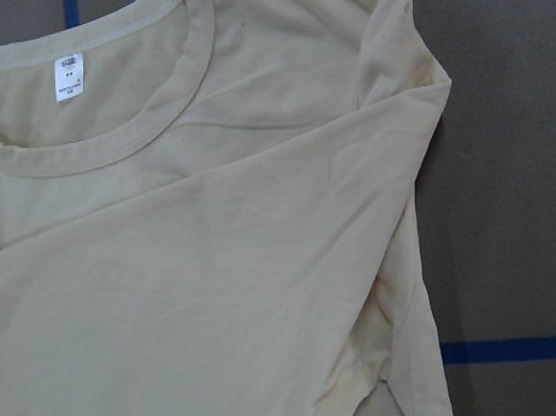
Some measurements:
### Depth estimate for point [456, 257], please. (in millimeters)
252 mm, roughly.

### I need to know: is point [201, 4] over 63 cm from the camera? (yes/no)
no

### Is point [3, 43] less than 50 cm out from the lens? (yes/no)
yes

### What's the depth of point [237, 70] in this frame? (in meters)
About 0.291 m from the camera.

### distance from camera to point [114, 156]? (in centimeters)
The depth is 31.6 cm.

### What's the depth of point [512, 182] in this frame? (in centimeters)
24.5 cm or so.

